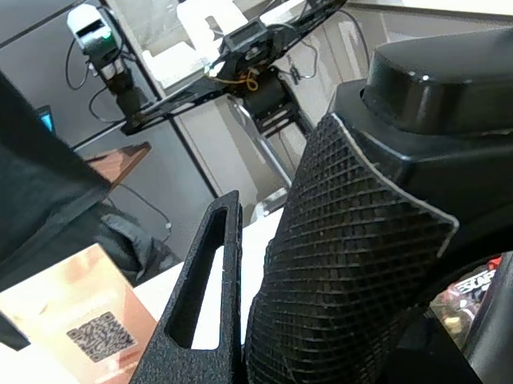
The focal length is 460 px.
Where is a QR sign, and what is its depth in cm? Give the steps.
Pixel: (102, 336)
Opposite edges: (80, 348), (123, 327)
Span in the image = sqrt((123 - 80)^2 + (348 - 327)^2) = 48 px
Actual span: about 4.4 cm
Depth = focal length * actual span / span in the image = 460 * 4.4 / 48 = 42.2 cm
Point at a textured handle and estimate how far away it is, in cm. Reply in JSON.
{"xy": [356, 246], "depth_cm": 5.4}
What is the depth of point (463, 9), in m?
0.881
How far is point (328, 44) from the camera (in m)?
1.436
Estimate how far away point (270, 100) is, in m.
1.294
